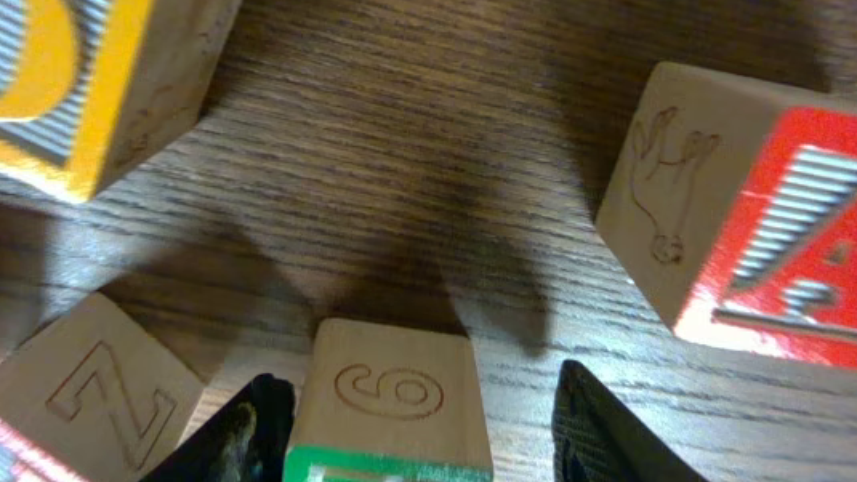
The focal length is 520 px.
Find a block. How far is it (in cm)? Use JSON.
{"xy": [388, 439], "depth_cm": 7.4}
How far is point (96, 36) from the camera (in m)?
0.050
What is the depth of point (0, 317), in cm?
10.1
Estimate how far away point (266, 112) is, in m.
0.084
